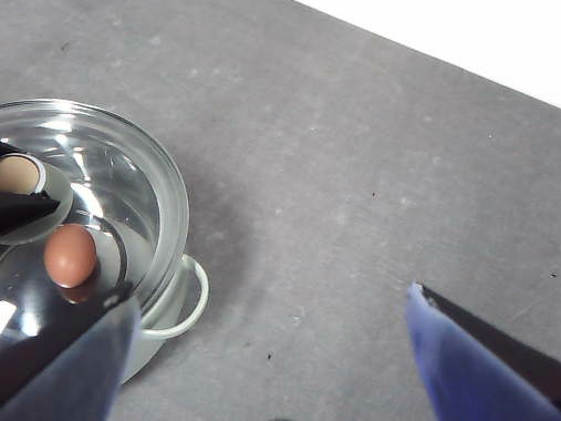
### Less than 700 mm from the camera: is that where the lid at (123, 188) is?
yes

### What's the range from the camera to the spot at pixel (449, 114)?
696 mm

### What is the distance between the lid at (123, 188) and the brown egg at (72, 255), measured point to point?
80 mm

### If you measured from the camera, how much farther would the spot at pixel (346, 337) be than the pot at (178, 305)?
81 mm

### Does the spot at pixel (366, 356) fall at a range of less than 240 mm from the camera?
no

